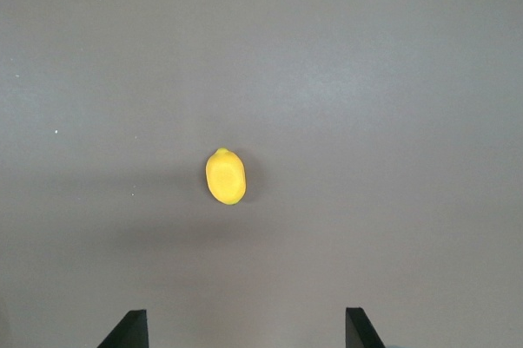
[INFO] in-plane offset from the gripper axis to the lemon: 5 centimeters to the left / 5 centimeters up
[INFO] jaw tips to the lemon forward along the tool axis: 36 centimeters
